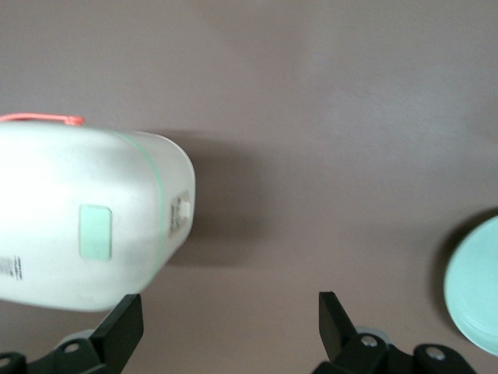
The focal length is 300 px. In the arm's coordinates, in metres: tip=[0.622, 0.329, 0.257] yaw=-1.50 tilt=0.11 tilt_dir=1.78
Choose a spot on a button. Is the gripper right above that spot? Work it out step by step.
Button: at (96, 231)
Going straight down, the gripper lands at: (266, 199)
Error right in the picture ≈ -0.122 m
Error up in the picture ≈ 0.010 m, ignoring height (the point only appears below the landing spot because of the viewpoint)
Picture right, in the arm's axes = (cos(yaw), sin(yaw)) = (cos(-1.50), sin(-1.50)) = (0.071, -0.997)
Picture up, in the arm's axes = (-sin(yaw), cos(yaw)) = (0.997, 0.071)
Move = error right · picture right + error up · picture up = -0.122 · (0.071, -0.997) + 0.010 · (0.997, 0.071) = (0.001, 0.122) m
Target = tip + move = (0.622, 0.329) + (0.001, 0.122) = (0.623, 0.451) m
Length of the move = √(0.001² + 0.122²) = 0.122 m
Lined up (within 0.02 m)? 0.122 ≥ 0.02, so no
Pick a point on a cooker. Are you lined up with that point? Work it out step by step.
Cooker: at (47, 180)
Going straight down, the gripper lands at: (266, 199)
Error right in the picture ≈ -0.158 m
Error up in the picture ≈ 0.051 m
Picture right, in the arm's axes = (cos(yaw), sin(yaw)) = (cos(-1.50), sin(-1.50)) = (0.071, -0.997)
Picture up, in the arm's axes = (-sin(yaw), cos(yaw)) = (0.997, 0.071)
Move = error right · picture right + error up · picture up = -0.158 · (0.071, -0.997) + 0.051 · (0.997, 0.071) = (0.040, 0.161) m
Target = tip + move = (0.622, 0.329) + (0.040, 0.161) = (0.662, 0.490) m
Length of the move = √(0.040² + 0.161²) = 0.166 m
Lined up (within 0.02 m)? 0.166 ≥ 0.02, so no
